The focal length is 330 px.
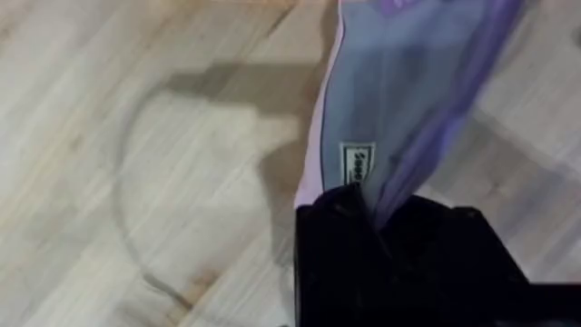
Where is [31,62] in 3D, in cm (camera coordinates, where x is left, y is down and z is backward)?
(18.4, -7.5, -23.7)

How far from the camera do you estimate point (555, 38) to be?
255 millimetres

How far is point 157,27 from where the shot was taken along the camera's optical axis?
23.8 centimetres

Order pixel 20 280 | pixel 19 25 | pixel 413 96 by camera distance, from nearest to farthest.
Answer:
pixel 413 96
pixel 19 25
pixel 20 280

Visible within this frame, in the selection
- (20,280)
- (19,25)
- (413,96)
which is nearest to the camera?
(413,96)

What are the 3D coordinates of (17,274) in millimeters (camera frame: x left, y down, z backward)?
(208, 83, -254)

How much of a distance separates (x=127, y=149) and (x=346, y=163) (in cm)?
16.6

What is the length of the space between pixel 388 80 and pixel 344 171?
5.3cm

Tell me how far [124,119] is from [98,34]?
6.2cm

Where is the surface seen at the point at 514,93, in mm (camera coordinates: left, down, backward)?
(-177, -58, -258)

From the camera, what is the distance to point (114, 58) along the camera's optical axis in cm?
23.9

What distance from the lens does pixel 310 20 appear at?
0.797ft

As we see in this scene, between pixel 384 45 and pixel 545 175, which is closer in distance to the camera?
pixel 384 45

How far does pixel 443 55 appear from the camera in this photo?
0.166 metres

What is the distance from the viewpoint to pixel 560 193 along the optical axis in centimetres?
27.0

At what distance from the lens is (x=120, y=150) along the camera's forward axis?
0.247 m

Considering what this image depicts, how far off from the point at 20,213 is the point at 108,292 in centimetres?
8.9

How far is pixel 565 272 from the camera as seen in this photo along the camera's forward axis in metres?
0.277

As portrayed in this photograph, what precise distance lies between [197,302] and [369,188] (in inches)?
7.05

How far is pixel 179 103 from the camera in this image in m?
0.245

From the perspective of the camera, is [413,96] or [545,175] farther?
[545,175]

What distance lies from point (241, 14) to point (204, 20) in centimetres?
2.7

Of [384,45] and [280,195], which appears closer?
[384,45]
